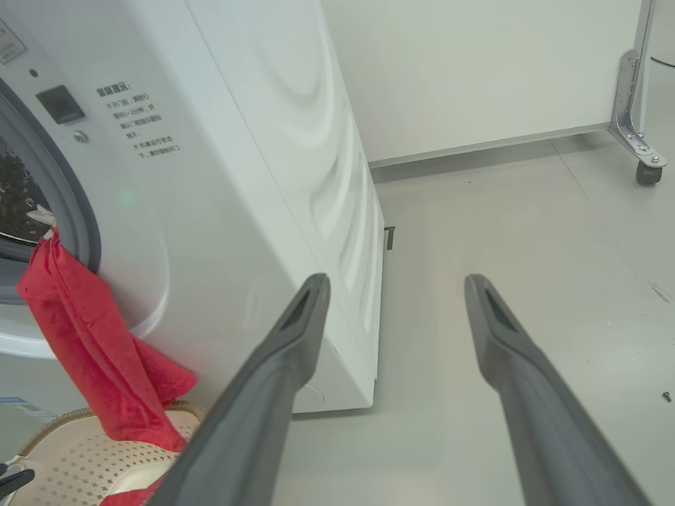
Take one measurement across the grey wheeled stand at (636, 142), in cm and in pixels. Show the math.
Actual size: about 24.4 cm
Edges: (618, 72), (648, 185)
Apparent size = sqrt((648 - 618)^2 + (185 - 72)^2) = 117 px
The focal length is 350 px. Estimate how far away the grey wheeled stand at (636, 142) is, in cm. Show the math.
Distance from the camera = focal length * actual size / apparent size = 350 * 24.4 / 117 = 73.0 cm
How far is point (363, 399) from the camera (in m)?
0.444
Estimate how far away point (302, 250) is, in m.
0.312
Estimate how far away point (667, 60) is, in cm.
113.2
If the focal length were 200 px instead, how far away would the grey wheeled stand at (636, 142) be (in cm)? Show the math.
Distance from the camera = focal length * actual size / apparent size = 200 * 24.4 / 117 = 41.7 cm
